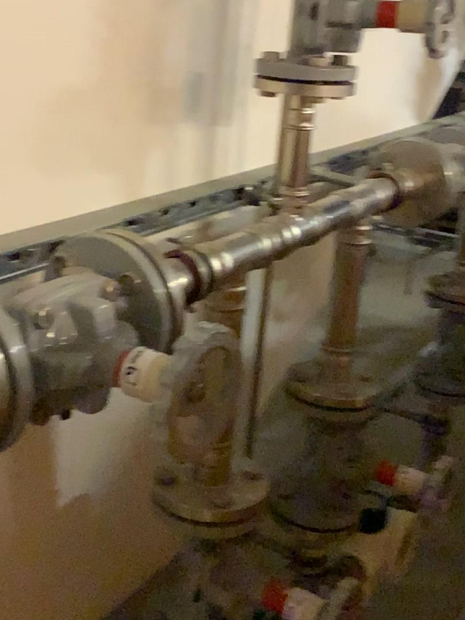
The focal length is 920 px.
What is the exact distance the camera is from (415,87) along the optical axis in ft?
6.73

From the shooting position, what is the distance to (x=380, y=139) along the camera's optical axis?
1.82 m

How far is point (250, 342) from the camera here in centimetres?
147

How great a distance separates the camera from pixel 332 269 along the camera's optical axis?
1840mm

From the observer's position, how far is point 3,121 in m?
1.03

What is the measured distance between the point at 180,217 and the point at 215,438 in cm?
35

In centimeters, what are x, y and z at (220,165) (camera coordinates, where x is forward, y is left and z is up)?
(145, 2, 23)

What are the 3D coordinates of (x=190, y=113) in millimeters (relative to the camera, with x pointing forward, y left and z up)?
(1346, 63, 290)

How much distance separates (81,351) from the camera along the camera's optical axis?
83 cm

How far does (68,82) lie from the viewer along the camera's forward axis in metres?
1.11

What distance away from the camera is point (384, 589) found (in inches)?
100.0

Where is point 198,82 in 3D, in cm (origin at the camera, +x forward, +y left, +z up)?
(135, 5, 34)

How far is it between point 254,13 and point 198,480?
0.73m

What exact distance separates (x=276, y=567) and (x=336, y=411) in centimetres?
37

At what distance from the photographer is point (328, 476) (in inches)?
66.0
